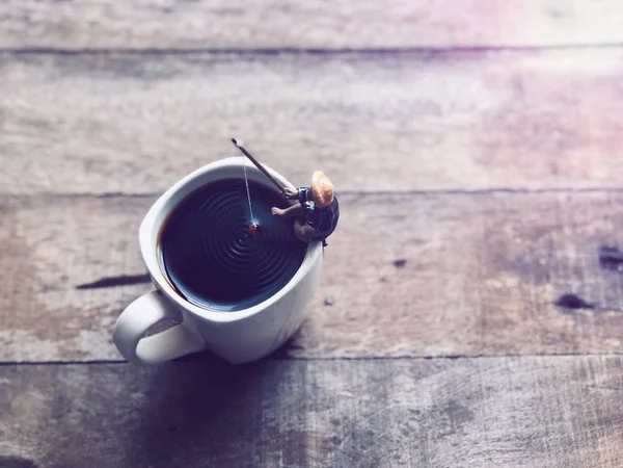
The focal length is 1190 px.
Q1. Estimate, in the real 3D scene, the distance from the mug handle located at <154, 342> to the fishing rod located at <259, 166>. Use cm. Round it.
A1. 10 centimetres

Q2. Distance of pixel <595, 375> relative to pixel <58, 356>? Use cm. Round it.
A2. 26 centimetres

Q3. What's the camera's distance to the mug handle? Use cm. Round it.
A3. 53 centimetres

